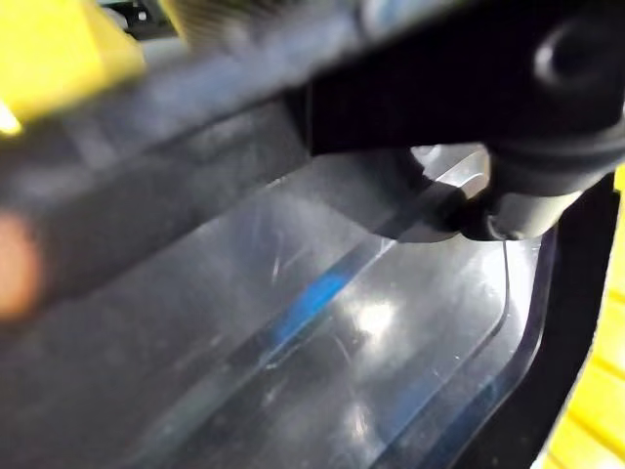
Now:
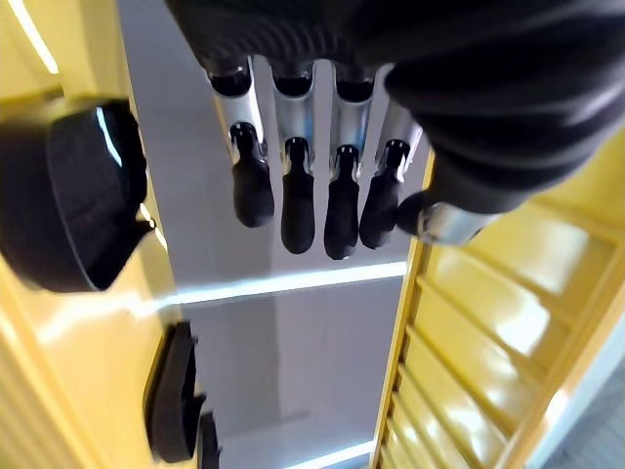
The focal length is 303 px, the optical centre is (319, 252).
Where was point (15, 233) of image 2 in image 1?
moved
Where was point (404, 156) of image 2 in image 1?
moved
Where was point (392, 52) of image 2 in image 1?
on the gripper
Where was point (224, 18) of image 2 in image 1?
on the gripper
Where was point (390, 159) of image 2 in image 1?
moved
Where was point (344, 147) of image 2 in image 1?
moved
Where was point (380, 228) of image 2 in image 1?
moved
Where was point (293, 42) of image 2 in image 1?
on the gripper
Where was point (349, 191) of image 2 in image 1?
moved
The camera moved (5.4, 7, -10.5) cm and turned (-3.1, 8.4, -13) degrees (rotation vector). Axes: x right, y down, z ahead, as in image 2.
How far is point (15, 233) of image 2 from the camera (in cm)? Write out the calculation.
In image 1: it moved, so can't triangulate
Depth ≈ 9.7 cm
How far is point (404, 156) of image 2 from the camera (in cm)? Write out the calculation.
In image 1: it moved, so can't triangulate
Depth ≈ 13.1 cm
